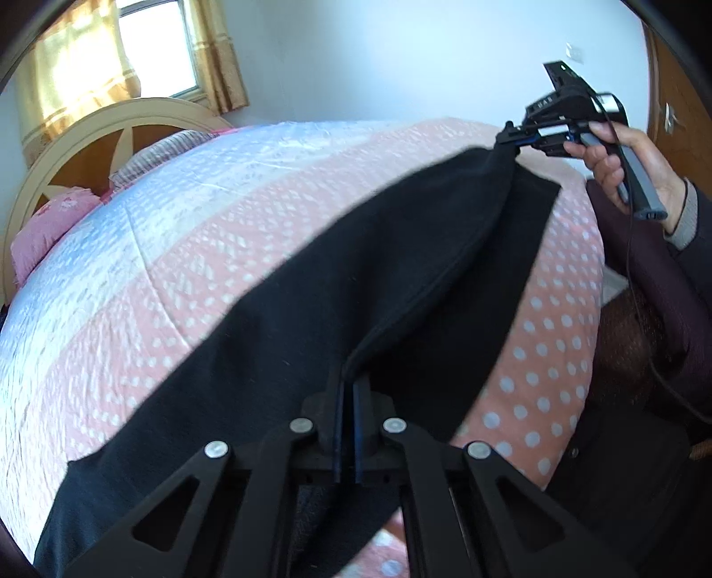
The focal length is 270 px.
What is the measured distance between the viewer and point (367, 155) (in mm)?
409

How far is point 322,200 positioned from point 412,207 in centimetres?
11.2

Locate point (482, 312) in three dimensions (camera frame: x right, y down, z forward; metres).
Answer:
(0.090, 0.006, 0.166)

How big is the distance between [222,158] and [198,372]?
0.715 m

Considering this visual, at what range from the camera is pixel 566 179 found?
1.048 ft

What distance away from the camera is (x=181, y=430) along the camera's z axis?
0.129m

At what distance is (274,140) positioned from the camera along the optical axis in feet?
2.200

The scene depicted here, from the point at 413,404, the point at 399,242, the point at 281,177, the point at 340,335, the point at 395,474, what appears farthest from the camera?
the point at 281,177

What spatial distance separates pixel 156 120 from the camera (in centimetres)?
105.8

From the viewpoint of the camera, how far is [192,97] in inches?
46.20

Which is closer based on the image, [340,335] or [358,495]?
[358,495]

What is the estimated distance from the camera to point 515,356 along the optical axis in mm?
147

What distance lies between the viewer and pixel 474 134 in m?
0.452

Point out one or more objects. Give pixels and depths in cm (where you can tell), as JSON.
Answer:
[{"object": "curtained window", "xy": [151, 49]}, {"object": "pink pillow", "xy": [49, 231]}, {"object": "curved headboard", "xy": [89, 134]}, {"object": "bedspread", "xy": [187, 249], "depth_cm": 29.4}]

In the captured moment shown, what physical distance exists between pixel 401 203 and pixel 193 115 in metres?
1.811

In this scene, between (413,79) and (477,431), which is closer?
(477,431)

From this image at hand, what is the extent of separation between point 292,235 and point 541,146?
0.331 metres

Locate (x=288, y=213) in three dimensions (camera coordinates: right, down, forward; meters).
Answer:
(-0.068, -0.102, 0.293)
